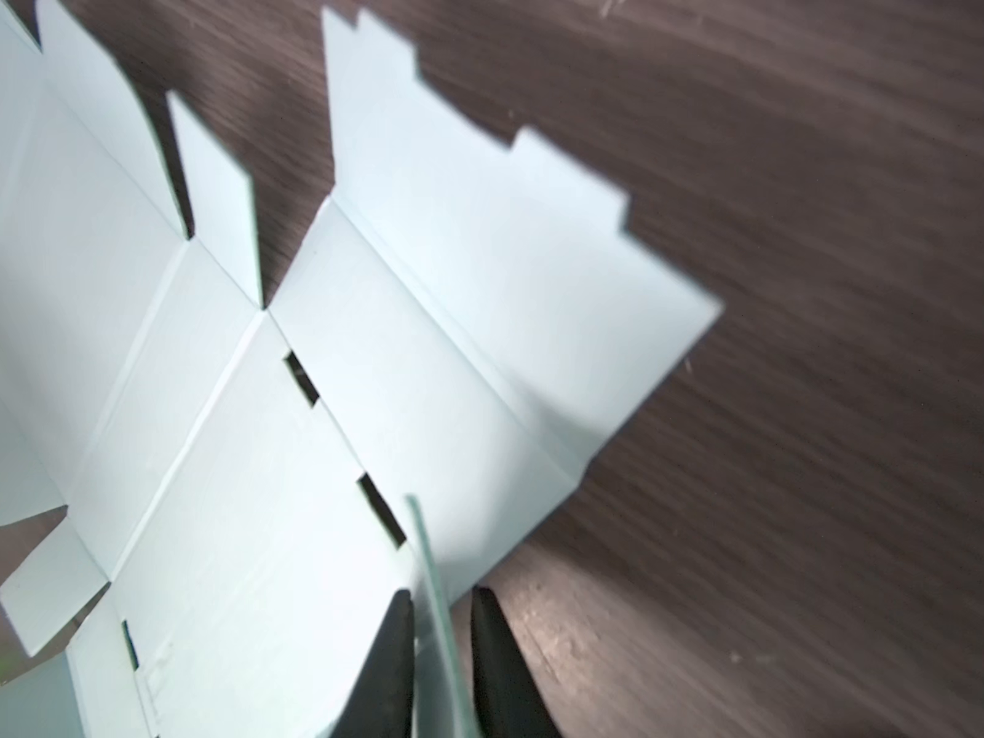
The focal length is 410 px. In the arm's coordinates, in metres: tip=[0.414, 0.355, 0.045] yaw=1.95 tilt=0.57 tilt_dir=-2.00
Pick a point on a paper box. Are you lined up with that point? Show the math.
Paper box: pixel (472, 329)
Spot straight below the gripper: (463, 573)
Offset right in the picture ≈ 0.003 m
Offset up in the picture ≈ 0.060 m
Picture right, in the arm's axes = (cos(yaw), sin(yaw)) = (cos(1.95), sin(1.95)) = (-0.370, 0.929)
Picture up, in the arm's axes = (-sin(yaw), cos(yaw)) = (-0.929, -0.370)
Move = offset right · picture right + offset up · picture up = 0.003 · (-0.370, 0.929) + 0.060 · (-0.929, -0.370) = (-0.057, -0.019) m
New position = tip + move = (0.414, 0.355) + (-0.057, -0.019) = (0.357, 0.336) m
Length of the move = √((-0.057)² + (-0.019)²) = 0.060 m
Lined up (within 0.02 m)? 0.060 ≥ 0.02, so no
